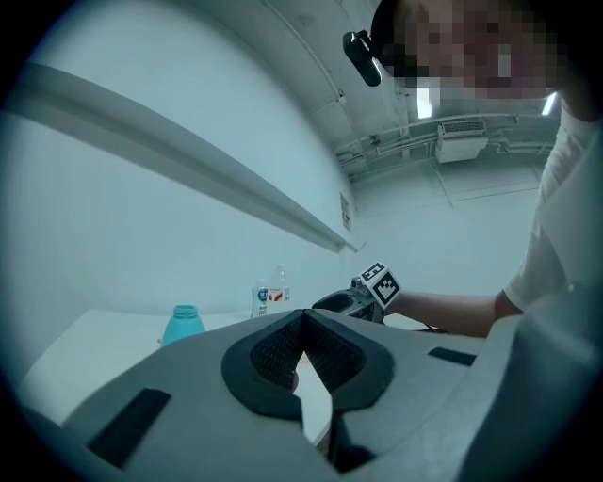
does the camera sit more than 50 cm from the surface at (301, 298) Yes
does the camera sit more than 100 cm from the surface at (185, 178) No
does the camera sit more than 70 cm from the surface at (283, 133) Yes
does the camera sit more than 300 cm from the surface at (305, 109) No
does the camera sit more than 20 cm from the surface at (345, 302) Yes
